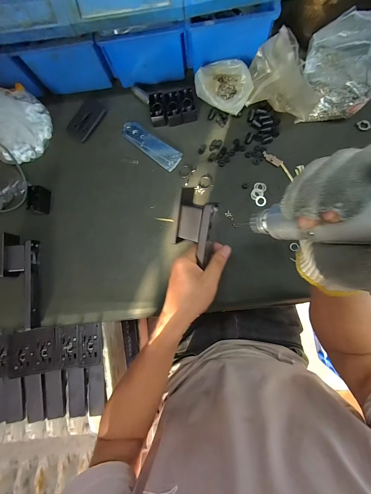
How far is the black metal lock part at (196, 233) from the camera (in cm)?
34.6
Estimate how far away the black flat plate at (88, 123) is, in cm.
49.4
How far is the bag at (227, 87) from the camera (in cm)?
45.2
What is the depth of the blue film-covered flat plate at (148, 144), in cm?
47.9
